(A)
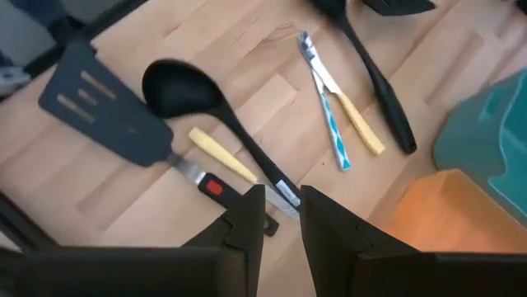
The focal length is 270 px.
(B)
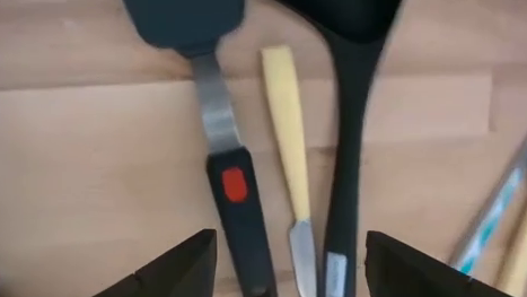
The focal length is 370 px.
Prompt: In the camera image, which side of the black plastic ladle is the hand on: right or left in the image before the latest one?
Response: right

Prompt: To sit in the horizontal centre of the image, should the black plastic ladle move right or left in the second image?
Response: left

